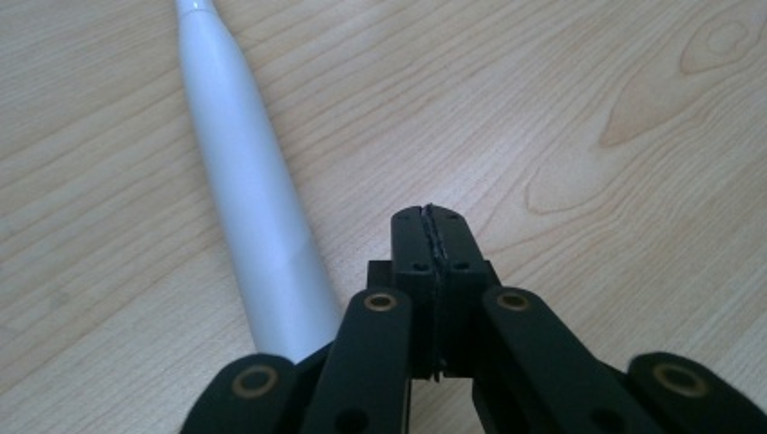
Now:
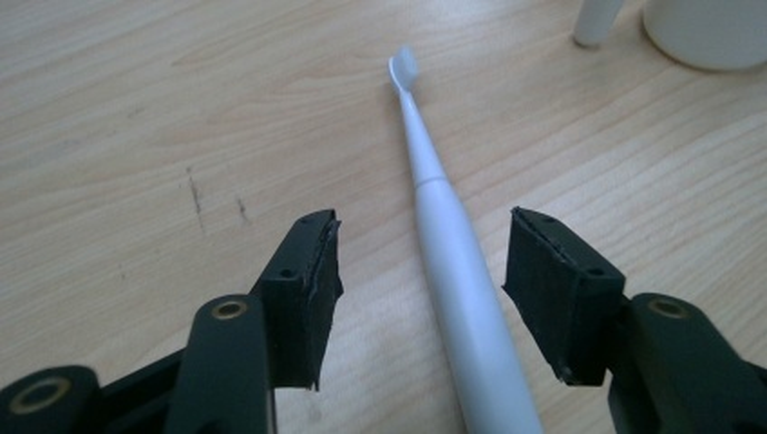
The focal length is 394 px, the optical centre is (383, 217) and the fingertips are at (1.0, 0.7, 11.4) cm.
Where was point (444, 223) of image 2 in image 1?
[206, 56]
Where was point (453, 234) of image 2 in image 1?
[216, 66]
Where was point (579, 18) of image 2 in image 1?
out of view
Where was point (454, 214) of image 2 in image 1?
[223, 51]
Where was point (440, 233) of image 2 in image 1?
[202, 67]
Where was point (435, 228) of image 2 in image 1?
[196, 64]
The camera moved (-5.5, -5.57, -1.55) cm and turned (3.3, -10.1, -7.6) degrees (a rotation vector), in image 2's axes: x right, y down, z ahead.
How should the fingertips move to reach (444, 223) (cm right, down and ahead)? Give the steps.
Match in image 1: (206, 56)
Lens distortion: small
Without the rotation = (206, 56) rotated by (-3.3, 10.1, 7.6) degrees = (306, 74)
Disparity in y = 74 - 223 = -149 px
Pixels from centre = 74 - 217 = -143 px
Depth = (focal length * move down - pixels from centre * move ahead) / disparity = (394 * (-5.57) - (-143) * (-1.55)) / (-149) = (-2194.58 - 221.65) / (-149) = -2416.23 / (-149) = 16.2 cm
Right of the camera = (x - centre x) * depth / focal length = (444 - 383) * 16.2 / 394 = 2.5 cm
Down from the camera = (y - centre y) * depth / focal length = (223 - 217) * 16.2 / 394 = 0.2 cm
Offset = (right, down, depth) - fingertips = (2.5, 0.2, 16.2) - (1.0, 0.7, 11.4) = (1.5, -0.5, 4.8) cm
Between the fingers? no
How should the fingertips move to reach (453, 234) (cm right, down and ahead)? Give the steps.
Match in image 1: (216, 66)
Lens distortion: small
Without the rotation = (216, 66) rotated by (-3.3, 10.1, 7.6) degrees = (313, 84)
Disparity in y = 84 - 234 = -150 px
Pixels from centre = 84 - 217 = -133 px
Depth = (focal length * move down - pixels from centre * move ahead) / disparity = (394 * (-5.57) - (-133) * (-1.55)) / (-150) = (-2194.58 - 206.15) / (-150) = -2400.73 / (-150) = 16.0 cm
Right of the camera = (x - centre x) * depth / focal length = (453 - 383) * 16.0 / 394 = 2.8 cm
Down from the camera = (y - centre y) * depth / focal length = (234 - 217) * 16.0 / 394 = 0.7 cm
Offset = (right, down, depth) - fingertips = (2.8, 0.7, 16.0) - (1.0, 0.7, 11.4) = (1.8, 0.0, 4.6) cm
Between the fingers? no
